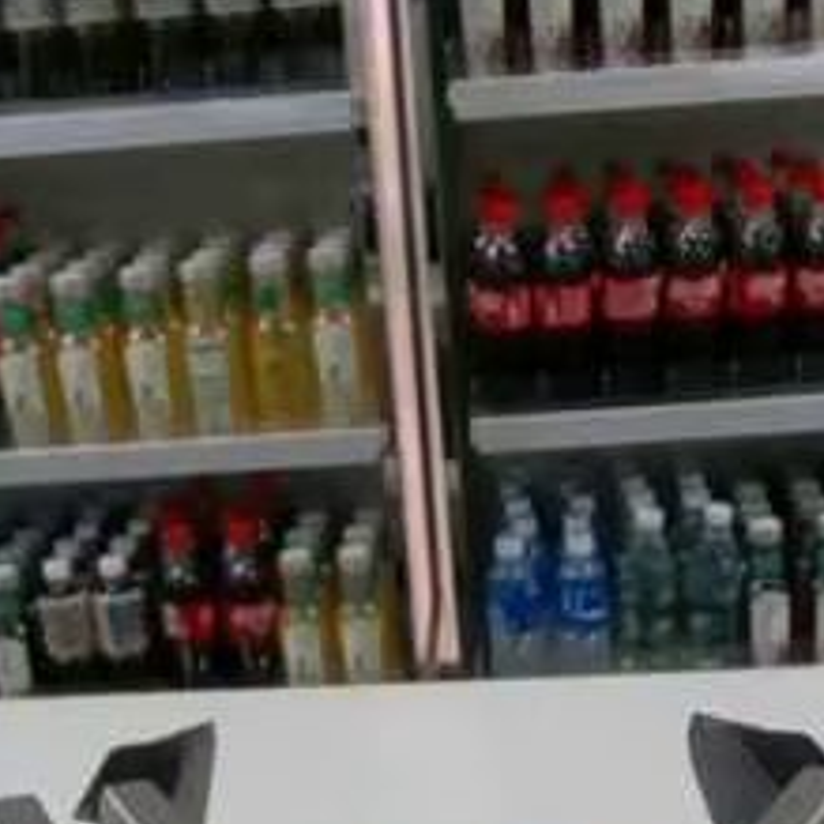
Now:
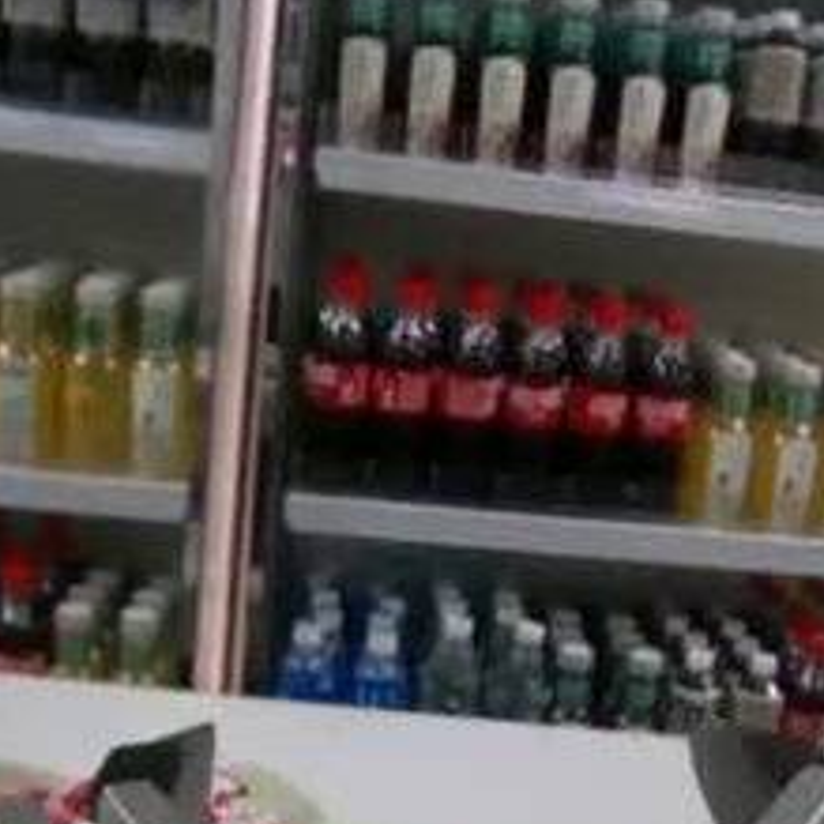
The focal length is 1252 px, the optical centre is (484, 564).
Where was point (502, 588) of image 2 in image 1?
[684, 472]
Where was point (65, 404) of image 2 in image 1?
[256, 370]
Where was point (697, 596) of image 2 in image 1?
out of view
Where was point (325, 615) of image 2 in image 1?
[521, 524]
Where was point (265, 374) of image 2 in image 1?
[431, 311]
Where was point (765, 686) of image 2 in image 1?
out of view
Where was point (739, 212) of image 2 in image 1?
out of view
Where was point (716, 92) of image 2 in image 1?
out of view
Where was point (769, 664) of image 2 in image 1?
out of view
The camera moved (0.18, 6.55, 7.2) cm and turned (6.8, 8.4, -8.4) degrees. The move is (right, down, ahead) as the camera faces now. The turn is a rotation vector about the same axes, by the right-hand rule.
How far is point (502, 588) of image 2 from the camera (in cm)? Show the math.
Match in image 1: (684, 472)
Lens distortion: small
Without the rotation = (684, 472) rotated by (-6.8, -8.4, 8.4) degrees = (499, 637)
Disparity in y = 637 − 588 = 49 px
Pixels from centre = 637 − 564 = 73 px
Depth = (focal length × move down − pixels from centre × move ahead) / disparity = (1252 × 6.55 − 73 × 7.2) / 49 = (8200.6 − 525.6) / 49 = 7675 / 49 = 156.6 cm
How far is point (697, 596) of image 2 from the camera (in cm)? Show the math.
Match in image 1: out of view, so can't triangulate
Depth by eye ≈ 162.5 cm
